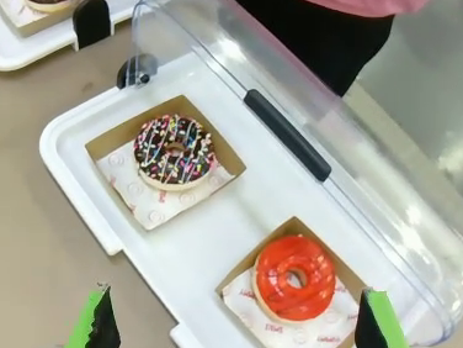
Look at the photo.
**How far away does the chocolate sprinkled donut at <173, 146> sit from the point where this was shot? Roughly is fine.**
20 inches

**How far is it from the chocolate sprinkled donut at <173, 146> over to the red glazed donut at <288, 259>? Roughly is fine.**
7 inches

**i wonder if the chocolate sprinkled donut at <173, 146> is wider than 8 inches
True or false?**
false

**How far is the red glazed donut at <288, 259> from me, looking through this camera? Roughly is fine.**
18 inches

